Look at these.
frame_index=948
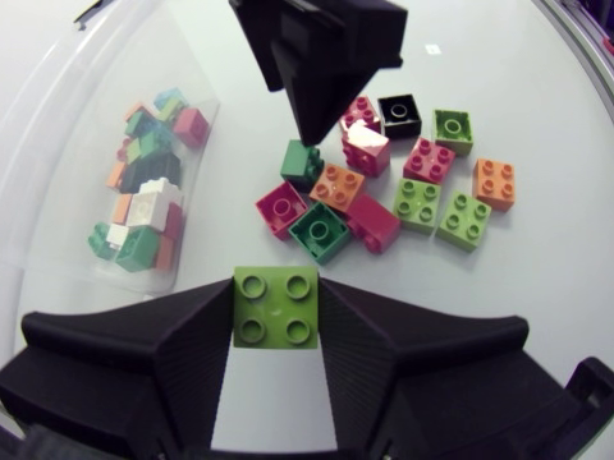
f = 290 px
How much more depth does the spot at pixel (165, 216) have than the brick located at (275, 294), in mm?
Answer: 128
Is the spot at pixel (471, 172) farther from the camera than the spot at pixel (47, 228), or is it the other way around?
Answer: spot at pixel (471, 172)
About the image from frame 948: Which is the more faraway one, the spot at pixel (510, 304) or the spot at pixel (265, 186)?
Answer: spot at pixel (265, 186)
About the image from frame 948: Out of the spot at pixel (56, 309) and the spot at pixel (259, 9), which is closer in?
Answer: spot at pixel (259, 9)
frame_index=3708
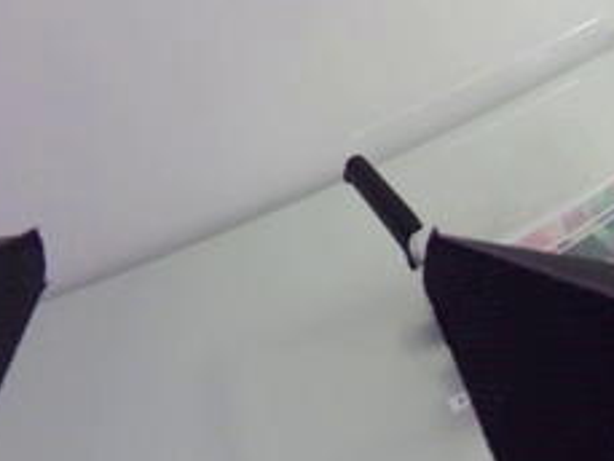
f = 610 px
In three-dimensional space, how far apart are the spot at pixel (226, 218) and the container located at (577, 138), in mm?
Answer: 429
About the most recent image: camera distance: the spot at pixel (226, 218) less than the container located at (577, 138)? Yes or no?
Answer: no
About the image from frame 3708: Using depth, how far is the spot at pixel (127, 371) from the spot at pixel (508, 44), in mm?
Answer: 606
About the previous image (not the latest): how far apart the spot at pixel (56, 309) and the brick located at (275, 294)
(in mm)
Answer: 388
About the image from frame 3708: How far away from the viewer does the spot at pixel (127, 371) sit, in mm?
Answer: 587
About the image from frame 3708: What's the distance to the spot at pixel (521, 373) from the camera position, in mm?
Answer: 81
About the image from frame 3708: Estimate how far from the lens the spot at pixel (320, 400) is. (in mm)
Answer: 491
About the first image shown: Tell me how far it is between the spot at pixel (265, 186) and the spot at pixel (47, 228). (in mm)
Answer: 177
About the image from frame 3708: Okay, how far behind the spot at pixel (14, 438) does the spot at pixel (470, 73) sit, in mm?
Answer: 209
